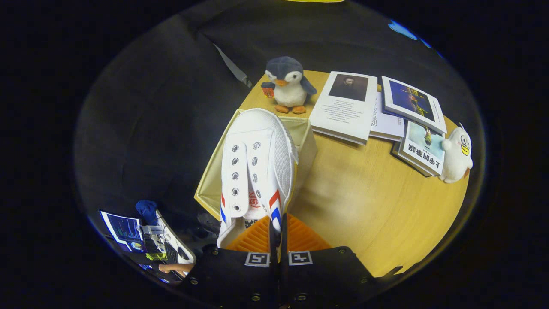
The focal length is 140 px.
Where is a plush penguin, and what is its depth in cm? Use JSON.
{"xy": [288, 86], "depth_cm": 34.5}
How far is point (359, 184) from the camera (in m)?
0.339
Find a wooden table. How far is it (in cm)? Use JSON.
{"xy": [365, 201], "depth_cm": 32.0}
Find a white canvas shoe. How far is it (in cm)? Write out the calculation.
Position in the image: (257, 168)
Endpoints: (221, 177), (294, 180)
Span in pixels = √((294 − 221)² + (180 − 177)²) = 73 px
True span ≈ 7.6 cm
Distance = focal length × true span ÷ span in pixels = 140 × 7.6 ÷ 73 = 14.6 cm
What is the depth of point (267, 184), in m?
0.125
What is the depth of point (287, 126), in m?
0.282
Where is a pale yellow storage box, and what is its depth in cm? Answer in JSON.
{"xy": [305, 141], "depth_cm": 24.9}
